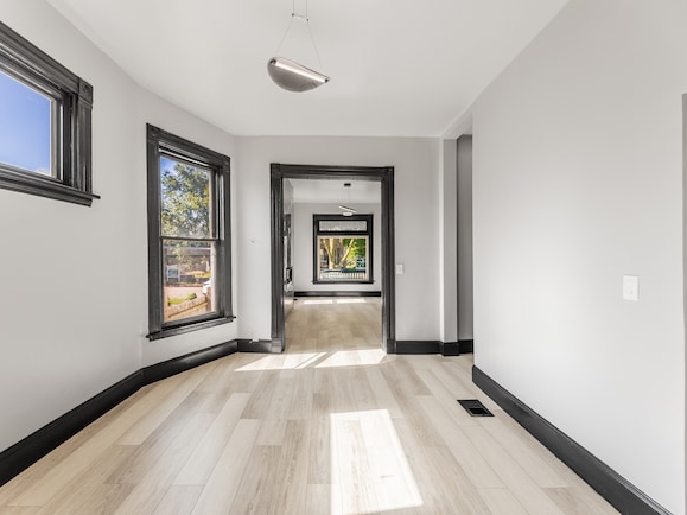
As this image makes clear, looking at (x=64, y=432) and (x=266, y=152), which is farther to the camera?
(x=266, y=152)

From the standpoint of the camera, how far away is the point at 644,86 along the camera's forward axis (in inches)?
64.7

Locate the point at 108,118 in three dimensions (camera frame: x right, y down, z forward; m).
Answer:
(-1.86, -1.10, 2.80)

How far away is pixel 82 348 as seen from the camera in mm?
2472

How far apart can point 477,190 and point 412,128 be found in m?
1.28

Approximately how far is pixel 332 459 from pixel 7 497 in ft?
5.39

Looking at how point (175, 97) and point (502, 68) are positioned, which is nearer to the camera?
point (502, 68)

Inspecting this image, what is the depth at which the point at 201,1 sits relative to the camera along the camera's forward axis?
2079 mm

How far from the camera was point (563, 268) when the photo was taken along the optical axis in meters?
2.20

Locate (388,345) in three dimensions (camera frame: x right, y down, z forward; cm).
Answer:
(55, 109, 452)

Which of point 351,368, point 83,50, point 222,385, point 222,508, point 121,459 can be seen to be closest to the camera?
point 222,508

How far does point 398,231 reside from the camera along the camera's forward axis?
4541 mm

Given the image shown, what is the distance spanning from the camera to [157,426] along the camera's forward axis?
251cm

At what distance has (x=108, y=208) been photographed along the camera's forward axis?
2.80 meters

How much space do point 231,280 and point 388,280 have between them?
6.25 ft

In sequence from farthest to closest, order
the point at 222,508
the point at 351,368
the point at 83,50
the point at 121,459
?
1. the point at 351,368
2. the point at 83,50
3. the point at 121,459
4. the point at 222,508

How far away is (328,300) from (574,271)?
25.2 feet

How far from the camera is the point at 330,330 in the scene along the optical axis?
5851 mm

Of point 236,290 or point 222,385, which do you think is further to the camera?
point 236,290

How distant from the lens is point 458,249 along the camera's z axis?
15.0 feet

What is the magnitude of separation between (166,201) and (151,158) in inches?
18.0

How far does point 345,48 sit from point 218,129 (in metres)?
2.17

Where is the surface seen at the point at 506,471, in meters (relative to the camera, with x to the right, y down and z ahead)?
(0.91, 1.20, 2.07)
